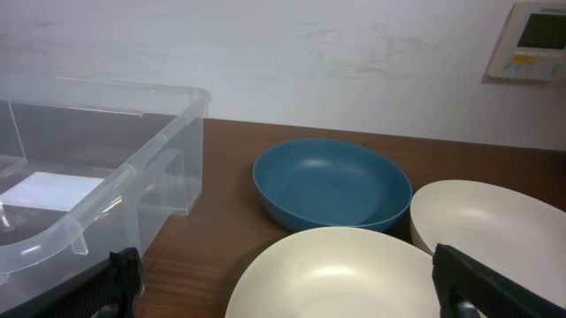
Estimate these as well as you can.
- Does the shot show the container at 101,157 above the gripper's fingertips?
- Yes
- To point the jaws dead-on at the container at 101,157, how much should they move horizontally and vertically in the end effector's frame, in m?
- Left by 0.259 m, down by 0.098 m
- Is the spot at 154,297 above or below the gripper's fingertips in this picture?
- Below
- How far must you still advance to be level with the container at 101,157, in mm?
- About 298 mm
